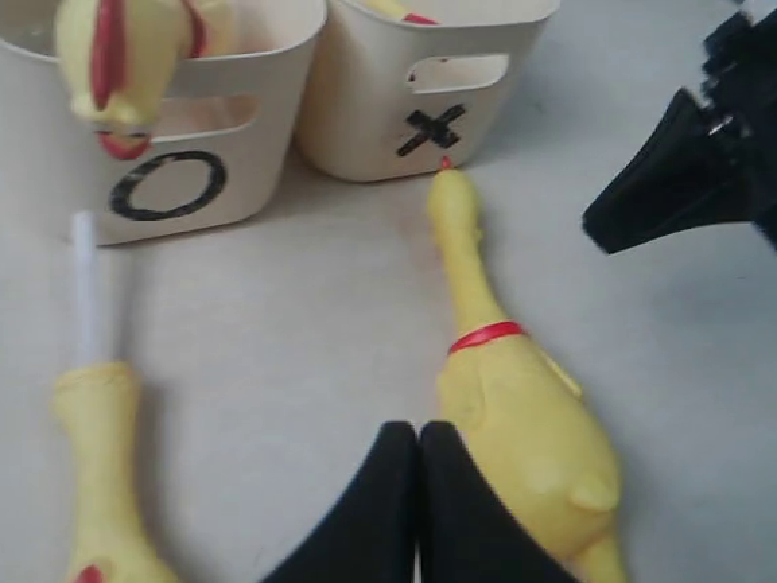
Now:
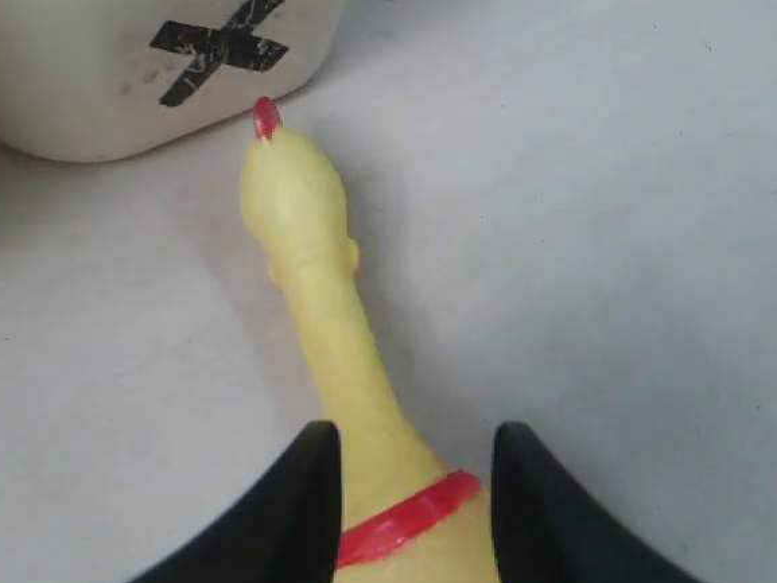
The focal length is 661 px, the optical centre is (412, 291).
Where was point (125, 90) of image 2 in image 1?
[386, 141]
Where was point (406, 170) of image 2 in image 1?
[509, 216]
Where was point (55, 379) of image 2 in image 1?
[323, 267]
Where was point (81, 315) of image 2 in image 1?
[337, 244]
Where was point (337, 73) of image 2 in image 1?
[477, 164]
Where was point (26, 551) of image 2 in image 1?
[303, 332]
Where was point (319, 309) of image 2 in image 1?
[460, 249]
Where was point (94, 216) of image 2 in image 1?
[348, 204]
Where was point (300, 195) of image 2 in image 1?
[458, 198]
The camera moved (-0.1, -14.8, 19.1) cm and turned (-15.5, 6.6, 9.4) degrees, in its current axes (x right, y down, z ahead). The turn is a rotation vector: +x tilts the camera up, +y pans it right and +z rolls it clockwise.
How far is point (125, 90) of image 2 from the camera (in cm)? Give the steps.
Match in image 1: (386, 141)
Lens distortion: small
Without the rotation = (386, 141) rotated by (15.5, -6.6, -9.4) degrees = (259, -54)
Disparity in y = -54 - 90 = -144 px
Pixels from centre = -54 - 291 = -345 px
Depth = (focal length × move down - pixels from centre × move ahead) / disparity = (661 × (-14.8) - (-345) × 19.1) / (-144) = (-9782.8 - (-6589.5)) / (-144) = -3193.3 / (-144) = 22.2 cm
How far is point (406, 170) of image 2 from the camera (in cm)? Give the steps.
Match in image 1: (509, 216)
Lens distortion: small
Without the rotation = (509, 216) rotated by (15.5, -6.6, -9.4) degrees = (407, 17)
Disparity in y = 17 - 170 = -153 px
Pixels from centre = 17 - 291 = -274 px
Depth = (focal length × move down - pixels from centre × move ahead) / disparity = (661 × (-14.8) - (-274) × 19.1) / (-153) = (-9782.8 - (-5233.4)) / (-153) = -4549.4 / (-153) = 29.7 cm
